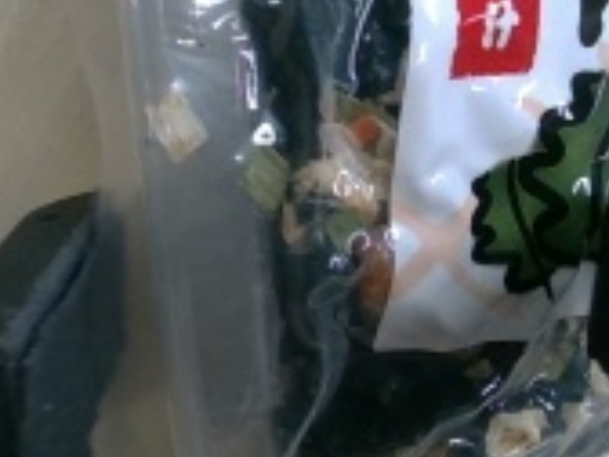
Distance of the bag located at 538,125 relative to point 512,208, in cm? around 1.0 centimeters
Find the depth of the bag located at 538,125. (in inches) around 3.5 inches
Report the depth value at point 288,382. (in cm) around 9.0 centimeters
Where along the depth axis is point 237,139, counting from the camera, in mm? around 83 millimeters
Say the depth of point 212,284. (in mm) around 88 millimeters
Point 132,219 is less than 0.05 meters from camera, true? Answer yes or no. no
